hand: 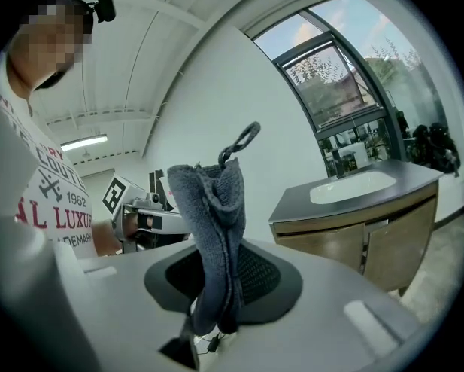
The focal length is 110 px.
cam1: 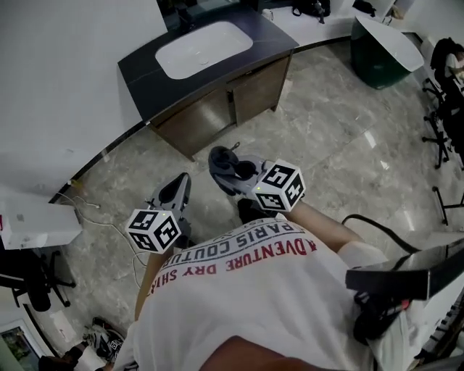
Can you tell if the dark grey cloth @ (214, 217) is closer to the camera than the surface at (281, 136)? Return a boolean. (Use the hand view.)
True
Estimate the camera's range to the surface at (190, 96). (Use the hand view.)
Around 1331 mm
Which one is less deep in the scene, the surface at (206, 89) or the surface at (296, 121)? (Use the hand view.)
The surface at (296, 121)
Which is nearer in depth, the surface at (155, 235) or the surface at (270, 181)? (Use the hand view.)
The surface at (155, 235)
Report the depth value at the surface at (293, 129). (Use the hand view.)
Around 816 mm
